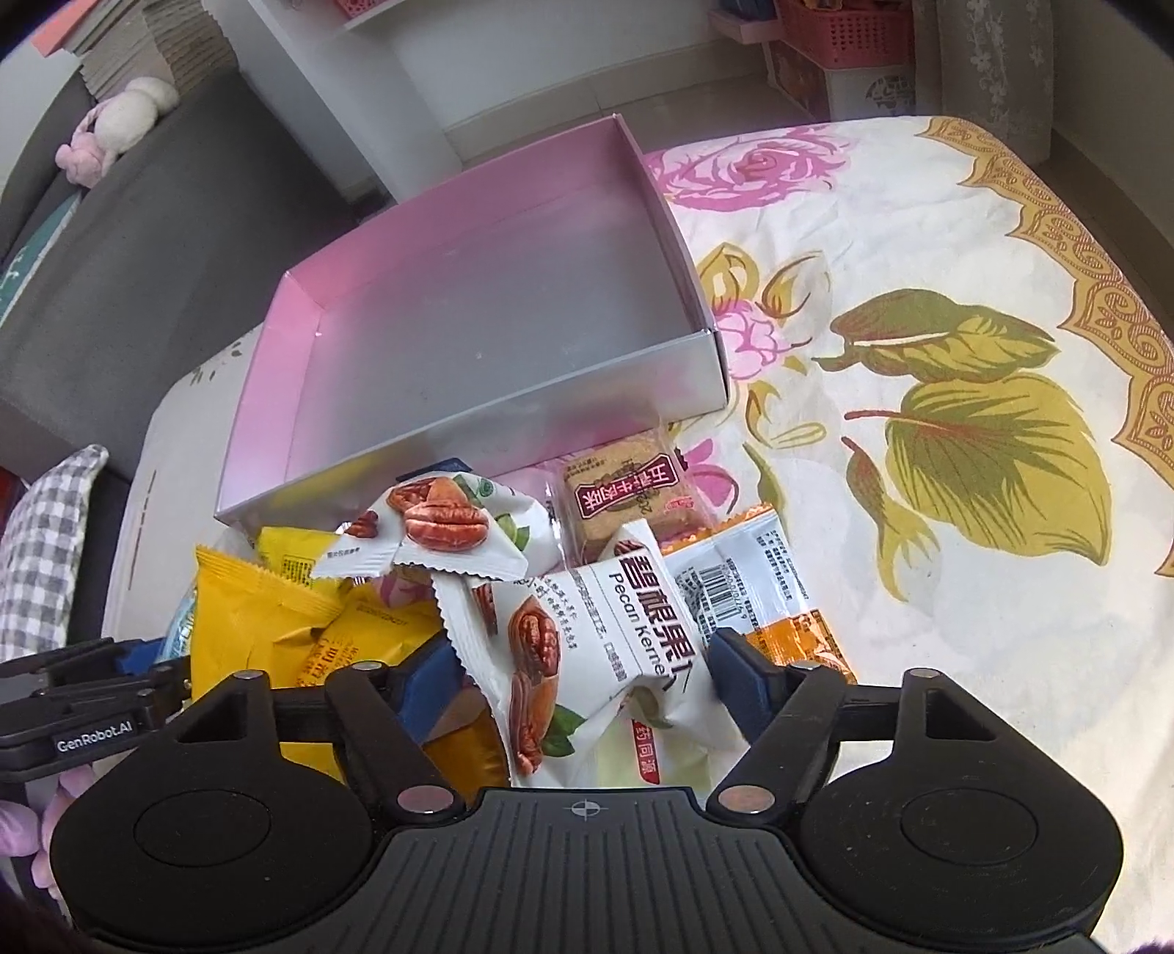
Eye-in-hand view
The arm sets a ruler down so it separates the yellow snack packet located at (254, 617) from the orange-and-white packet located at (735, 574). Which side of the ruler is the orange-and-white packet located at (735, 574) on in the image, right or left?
right
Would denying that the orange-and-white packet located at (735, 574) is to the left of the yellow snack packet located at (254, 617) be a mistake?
no
